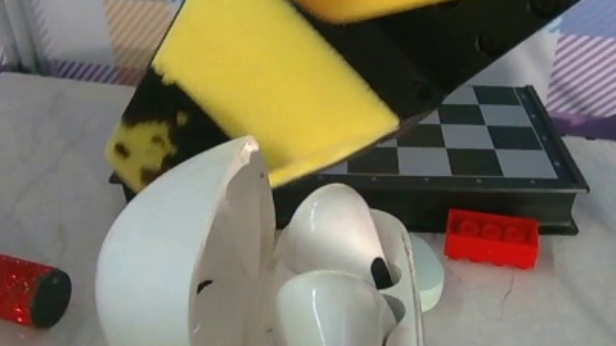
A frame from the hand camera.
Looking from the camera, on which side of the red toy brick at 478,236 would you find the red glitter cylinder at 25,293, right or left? left
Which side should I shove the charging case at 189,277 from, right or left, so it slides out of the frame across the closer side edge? right
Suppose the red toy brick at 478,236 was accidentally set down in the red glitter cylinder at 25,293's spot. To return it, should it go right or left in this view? right
